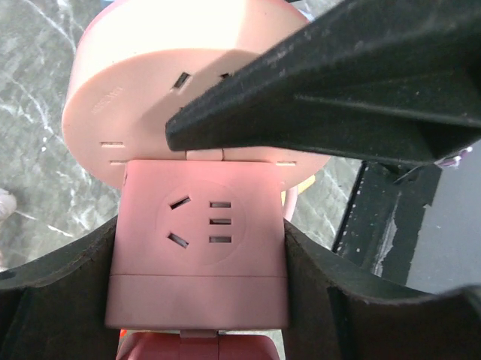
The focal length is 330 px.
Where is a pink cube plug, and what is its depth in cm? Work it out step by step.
Pixel: (198, 225)
Endpoints: (115, 244), (283, 246)
Size in pixels = √((283 − 115)² + (246 − 244)²) = 168 px
Actual size ≈ 5.7 cm
Depth = focal length × actual size / size in pixels = 330 × 5.7 / 168 = 11.2 cm
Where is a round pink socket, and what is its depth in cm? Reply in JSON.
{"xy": [127, 82], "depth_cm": 8.9}
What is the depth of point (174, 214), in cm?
11.3
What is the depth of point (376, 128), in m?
0.095
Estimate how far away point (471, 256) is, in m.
0.486
